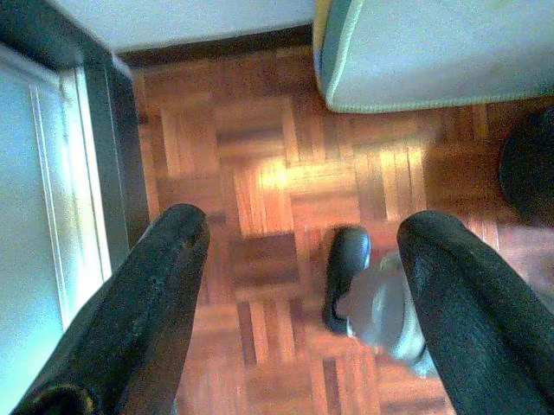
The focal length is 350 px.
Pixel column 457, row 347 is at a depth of 7.2 centimeters.
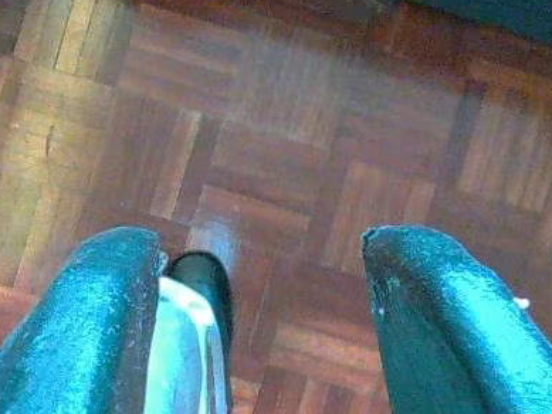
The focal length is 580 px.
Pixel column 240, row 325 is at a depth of 66.8 centimeters.
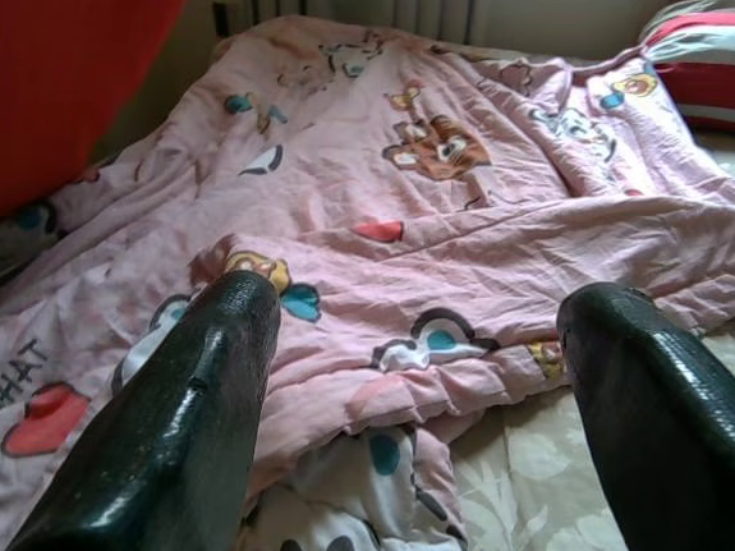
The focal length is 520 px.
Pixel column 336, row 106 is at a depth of 88.2 centimeters.
